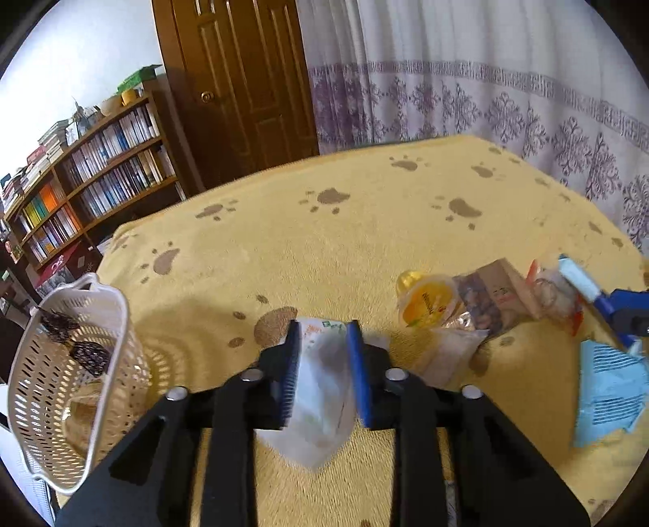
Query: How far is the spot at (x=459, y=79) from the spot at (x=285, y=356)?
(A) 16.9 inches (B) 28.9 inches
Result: B
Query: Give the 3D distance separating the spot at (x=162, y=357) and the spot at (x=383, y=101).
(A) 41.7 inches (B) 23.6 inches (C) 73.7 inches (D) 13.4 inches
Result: A
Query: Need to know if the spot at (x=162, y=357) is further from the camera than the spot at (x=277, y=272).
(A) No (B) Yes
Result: A
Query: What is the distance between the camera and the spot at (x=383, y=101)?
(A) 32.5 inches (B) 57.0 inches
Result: A
